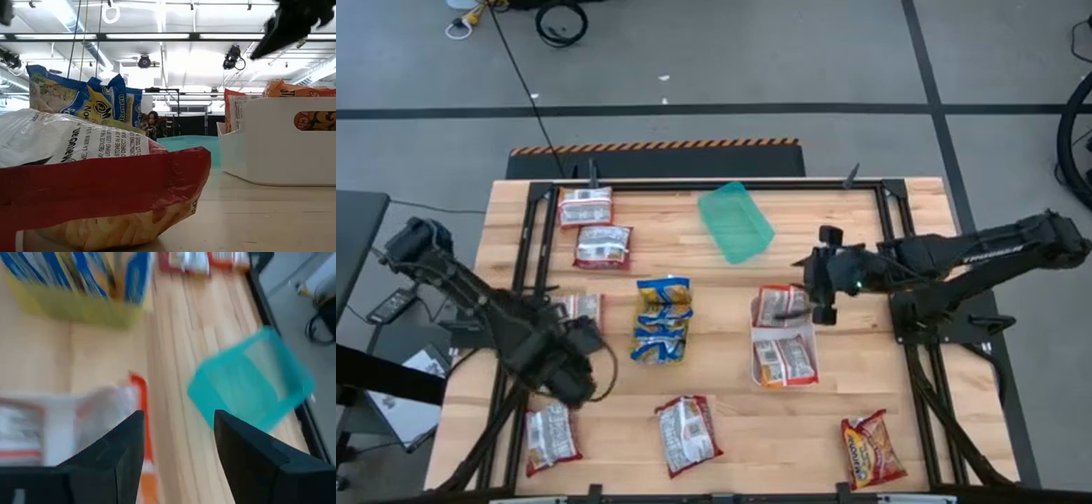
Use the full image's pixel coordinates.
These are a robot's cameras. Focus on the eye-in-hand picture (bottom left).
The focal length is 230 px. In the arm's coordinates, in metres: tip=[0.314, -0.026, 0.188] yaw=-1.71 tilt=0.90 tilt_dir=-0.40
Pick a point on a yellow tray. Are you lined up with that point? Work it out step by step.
Yellow tray: at (71, 304)
Spot straight below the gripper: (118, 470)
Error right in the picture: about -0.091 m
Error up in the picture: about 0.203 m
Picture right, in the arm's axes = (cos(yaw), sin(yaw)) = (cos(-1.71), sin(-1.71)) = (-0.139, -0.990)
Picture up, in the arm's axes = (-sin(yaw), cos(yaw)) = (0.990, -0.139)
Move = error right * picture right + error up * picture up = -0.091 * (-0.139, -0.990) + 0.203 * (0.990, -0.139) = (0.214, 0.062) m
New position = tip + move = (0.314, -0.026) + (0.214, 0.062) = (0.528, 0.036) m
Length of the move = sqrt(0.214^2 + 0.062^2) = 0.223 m
Lined up (within 0.02 m)? 0.223 >= 0.02, so no
